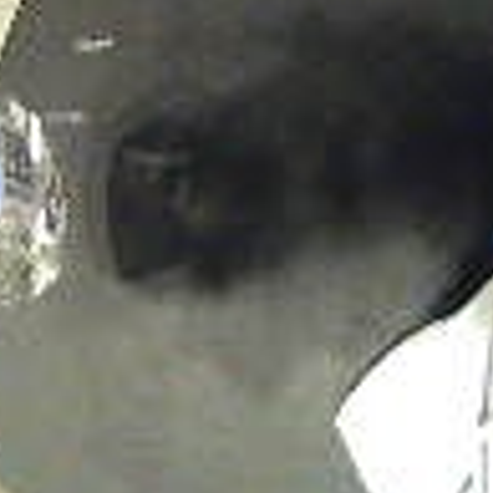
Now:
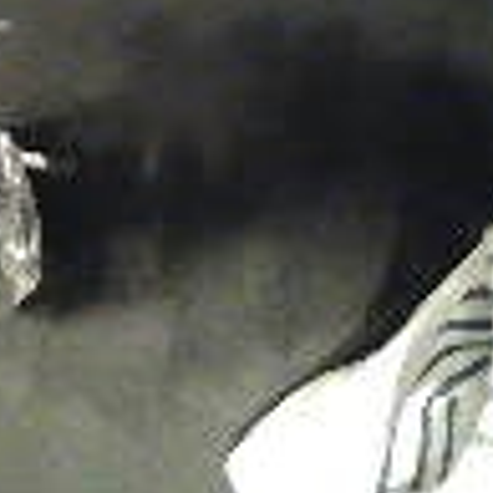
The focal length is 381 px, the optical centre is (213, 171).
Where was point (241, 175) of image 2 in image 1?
[329, 155]
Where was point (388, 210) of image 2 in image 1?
[467, 176]
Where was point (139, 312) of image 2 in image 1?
[244, 285]
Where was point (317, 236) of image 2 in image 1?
[403, 204]
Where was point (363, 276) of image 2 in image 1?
[452, 239]
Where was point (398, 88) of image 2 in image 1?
[466, 63]
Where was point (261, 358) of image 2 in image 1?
[358, 320]
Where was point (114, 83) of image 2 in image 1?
[207, 86]
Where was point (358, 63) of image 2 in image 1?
[426, 44]
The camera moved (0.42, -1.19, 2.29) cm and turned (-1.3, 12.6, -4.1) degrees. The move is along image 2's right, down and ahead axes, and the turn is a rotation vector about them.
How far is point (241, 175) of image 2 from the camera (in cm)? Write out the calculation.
In image 1: (329, 155)
Lens distortion: small
With the camera's turn undone = (329, 155) rotated by (1.3, -12.6, 4.1) degrees = (243, 152)
Parallax in y = 152 - 175 = -23 px
Pixels from centre = 152 - 171 = -19 px
Depth = (focal length * move down - pixels from centre * move ahead) / parallax = (381 * (-1.19) - (-19) * 2.29) / (-23) = (-453.39 - (-43.51)) / (-23) = -409.88 / (-23) = 17.8 cm
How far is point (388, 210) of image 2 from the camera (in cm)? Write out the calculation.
In image 1: (467, 176)
Lens distortion: too large to triangulate
Estimated depth: about 16.1 cm
